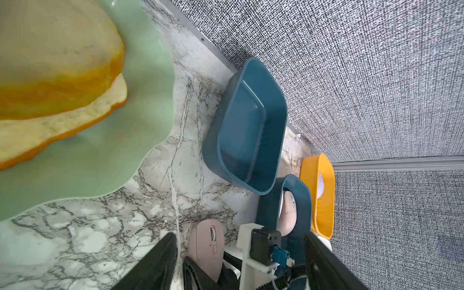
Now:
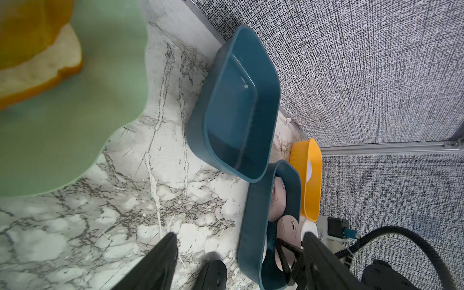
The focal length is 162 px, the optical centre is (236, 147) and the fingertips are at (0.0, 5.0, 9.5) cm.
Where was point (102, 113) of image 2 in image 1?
[139, 136]
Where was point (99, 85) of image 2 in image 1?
[138, 115]
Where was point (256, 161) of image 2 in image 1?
[265, 175]
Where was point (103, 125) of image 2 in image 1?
[141, 146]
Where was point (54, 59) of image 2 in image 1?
[109, 98]
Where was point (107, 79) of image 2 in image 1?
[145, 110]
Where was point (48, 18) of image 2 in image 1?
[110, 72]
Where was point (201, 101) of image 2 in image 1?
[215, 122]
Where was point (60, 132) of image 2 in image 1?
[109, 151]
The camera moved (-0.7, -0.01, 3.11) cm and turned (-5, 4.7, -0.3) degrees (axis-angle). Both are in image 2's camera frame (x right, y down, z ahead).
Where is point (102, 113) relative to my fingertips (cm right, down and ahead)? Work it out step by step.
In image 1: (139, 136)
Lens distortion: small
Corrected for the turn = (139, 136) rotated by (5, -4.7, 0.3) degrees = (119, 120)
Disparity in x = 119 - 102 = 17 px
Pixels from centre = 119 - 236 = -117 px
Depth = (focal length * move right - pixels from centre * move ahead) / disparity = (162 * (-0.7) - (-117) * 3.11) / 17 = (-113.4 - (-363.87)) / 17 = 250.47 / 17 = 14.7 cm
Right of the camera: about -12.2 cm
Down from the camera: about -2.9 cm
Offset = (right, down, depth) - fingertips = (-12.2, -2.9, 14.7) - (0.0, 5.0, 9.5) = (-12.2, -7.9, 5.2) cm
If I closed now, would that point be between the fingertips? no
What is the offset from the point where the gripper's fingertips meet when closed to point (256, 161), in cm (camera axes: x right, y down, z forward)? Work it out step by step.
In image 1: (265, 175)
Lens distortion: small
Corrected for the turn = (265, 175) rotated by (5, -4.7, 0.3) degrees = (251, 160)
Disparity in x = 251 - 256 = -5 px, too small to triangulate
Depth: about 31.8 cm
Right of the camera: about 3.9 cm
Down from the camera: about 2.5 cm
Offset = (right, down, depth) - fingertips = (3.9, 2.5, 31.8) - (0.0, 5.0, 9.5) = (3.9, -2.5, 22.3) cm
If I closed now, would that point be between the fingertips? no
